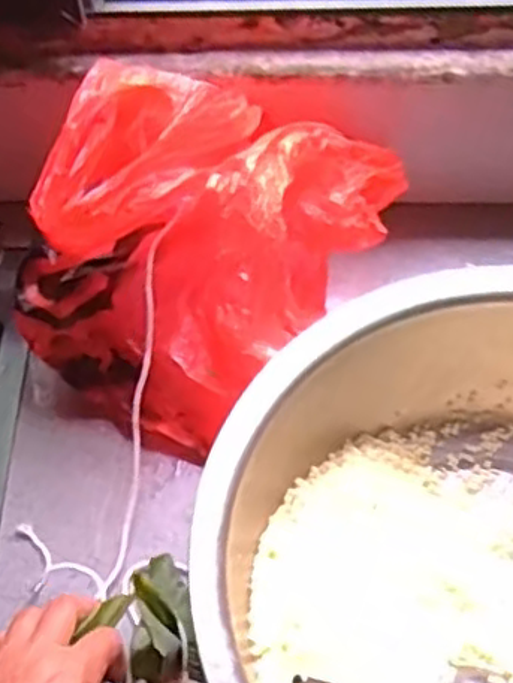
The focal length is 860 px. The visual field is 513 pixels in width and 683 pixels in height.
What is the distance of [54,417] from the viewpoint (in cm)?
61.2

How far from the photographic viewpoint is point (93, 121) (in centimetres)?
51.9

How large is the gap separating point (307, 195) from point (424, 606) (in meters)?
0.275

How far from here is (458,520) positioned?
1.821 feet

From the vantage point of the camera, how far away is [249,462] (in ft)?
1.590

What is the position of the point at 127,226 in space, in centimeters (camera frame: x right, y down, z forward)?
(-7.5, -6.6, 51.2)

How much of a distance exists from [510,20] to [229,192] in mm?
230

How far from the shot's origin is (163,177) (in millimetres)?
519

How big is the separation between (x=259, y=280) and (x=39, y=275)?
0.164 meters

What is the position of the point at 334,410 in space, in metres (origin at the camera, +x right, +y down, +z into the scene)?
(0.049, 0.044, 0.545)

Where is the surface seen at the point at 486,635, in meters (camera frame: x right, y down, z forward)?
(0.140, 0.178, 0.506)

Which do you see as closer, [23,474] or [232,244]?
[232,244]

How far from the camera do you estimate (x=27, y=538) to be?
1.837 ft

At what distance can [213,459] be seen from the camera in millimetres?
471

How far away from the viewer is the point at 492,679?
0.468 metres

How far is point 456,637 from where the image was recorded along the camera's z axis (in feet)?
1.652

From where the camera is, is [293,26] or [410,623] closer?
[410,623]

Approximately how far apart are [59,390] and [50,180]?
171 mm

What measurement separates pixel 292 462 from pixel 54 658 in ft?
0.615

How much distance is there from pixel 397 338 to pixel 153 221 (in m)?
0.165

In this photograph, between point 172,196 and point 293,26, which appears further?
point 293,26
